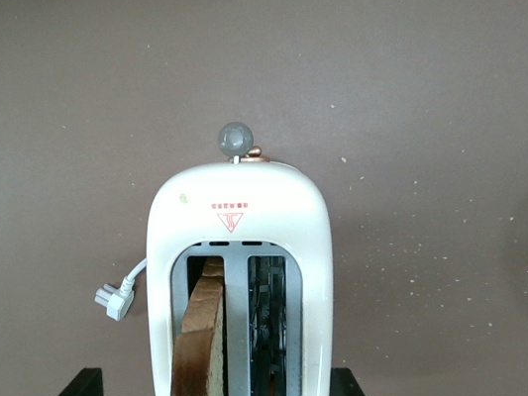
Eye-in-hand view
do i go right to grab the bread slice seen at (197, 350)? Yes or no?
no
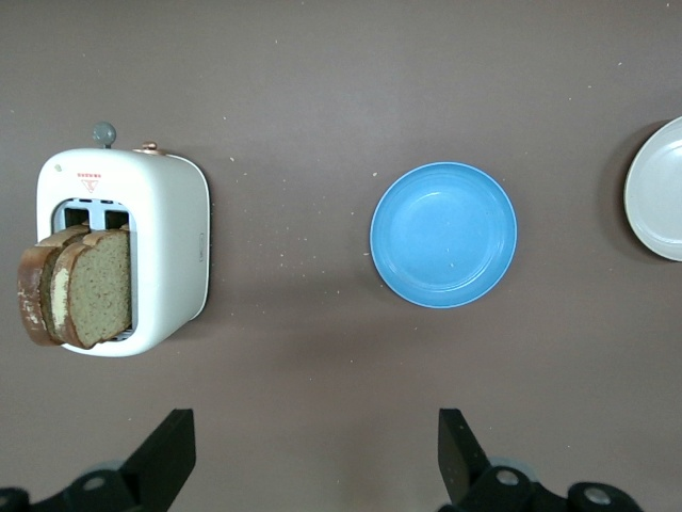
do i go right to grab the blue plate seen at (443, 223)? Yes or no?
yes
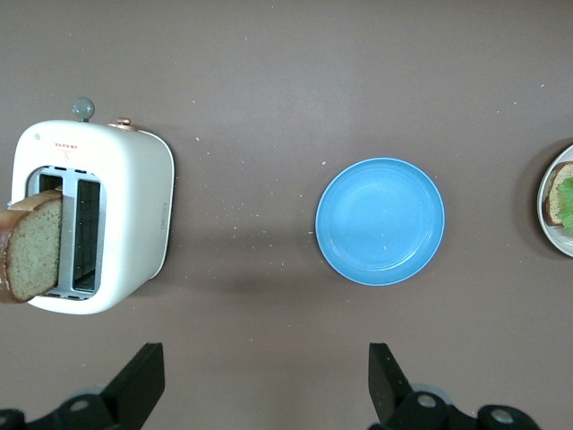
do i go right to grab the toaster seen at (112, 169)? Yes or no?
no
